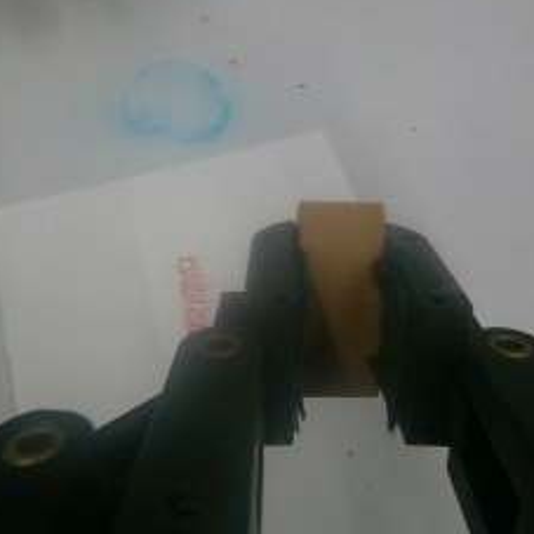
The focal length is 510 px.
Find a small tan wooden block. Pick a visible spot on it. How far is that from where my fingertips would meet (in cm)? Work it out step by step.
Where the fingertips would meet: at (333, 281), depth ≈ 11.2 cm
Small tan wooden block: at (339, 227), depth ≈ 9.3 cm
Ahead = object depth - fingertip depth = 9.3 - 11.2 = -1.9 cm
Right of the fingertips ≈ 0.0 cm
Down from the fingertips ≈ -1.1 cm
Total distance = √(ahead² + right² + down²) = √((-1.9)² + 0.0² + (-1.1)²) = 2.2 cm
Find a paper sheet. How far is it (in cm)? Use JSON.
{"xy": [123, 255], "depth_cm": 20.3}
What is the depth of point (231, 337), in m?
0.073
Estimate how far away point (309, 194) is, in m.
0.227
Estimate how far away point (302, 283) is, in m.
0.086
